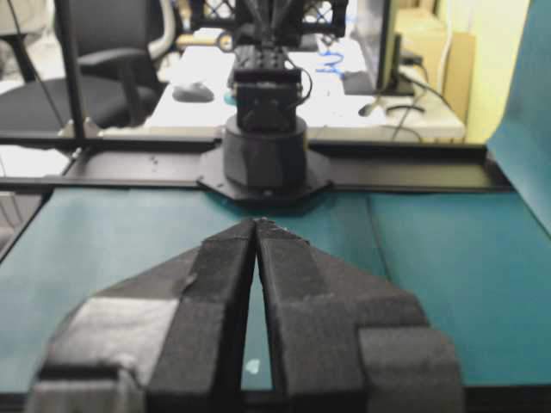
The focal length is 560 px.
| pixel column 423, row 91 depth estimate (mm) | 1250 |
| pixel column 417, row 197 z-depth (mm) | 706 |
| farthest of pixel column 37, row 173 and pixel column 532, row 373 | pixel column 37, row 173 |
